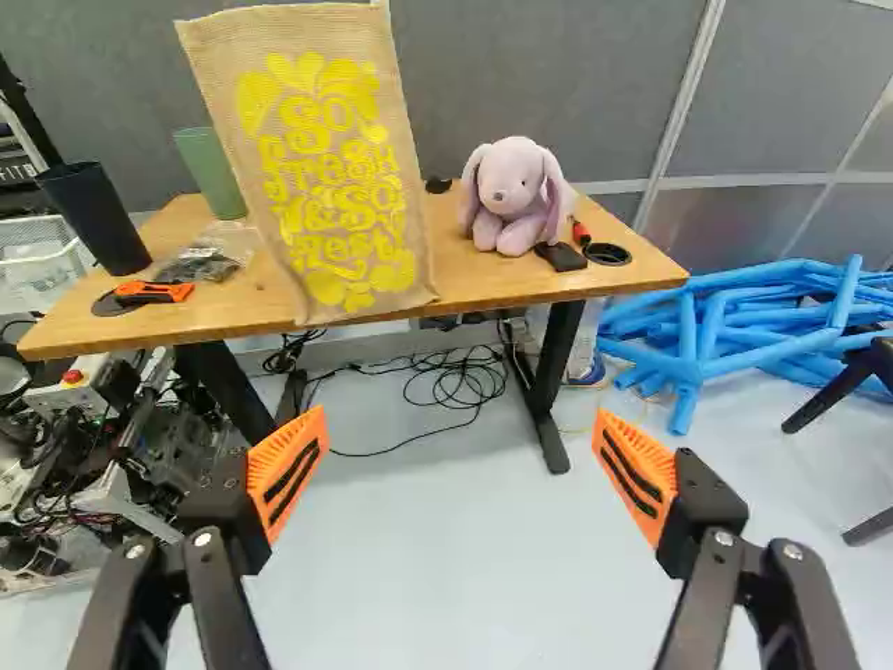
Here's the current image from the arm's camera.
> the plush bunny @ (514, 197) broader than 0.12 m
yes
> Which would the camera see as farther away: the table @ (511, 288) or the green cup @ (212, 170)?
green cup
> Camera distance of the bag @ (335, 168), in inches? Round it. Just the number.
15
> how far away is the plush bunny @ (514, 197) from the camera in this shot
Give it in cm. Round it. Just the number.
56
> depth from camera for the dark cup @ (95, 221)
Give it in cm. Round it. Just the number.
51
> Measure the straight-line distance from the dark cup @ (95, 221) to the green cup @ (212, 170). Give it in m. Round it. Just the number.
0.25
